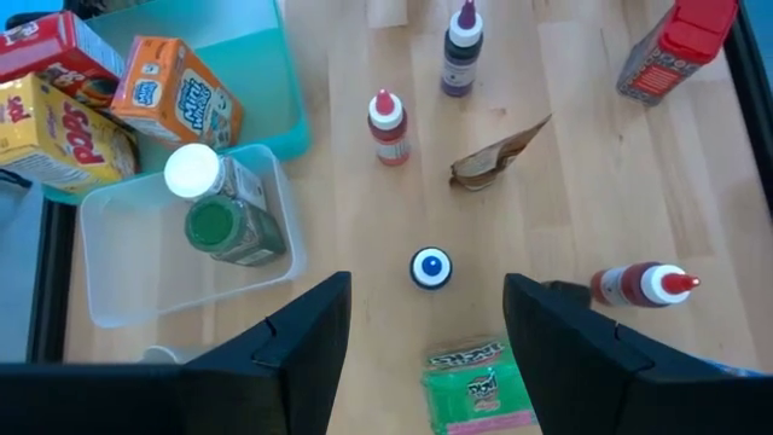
[request] How far does the small red-capped bottle seen at (388, 116) sit to either side of the jaws in cm?
[reply] 1.2 cm to the left.
[request] Please estimate the fingertips' distance from the green jar. (Unit: cm)
[reply] 22.7 cm.
[request] In this picture, the green packet is left of the gripper or right?
[reply] Right.
[request] how far forward must the claw go to be level with the small red-capped bottle seen at (388, 116)
(Unit: cm)
[reply] 23.2 cm.
[request] Camera-to-green packet range in cm?
[reply] 24.4 cm.
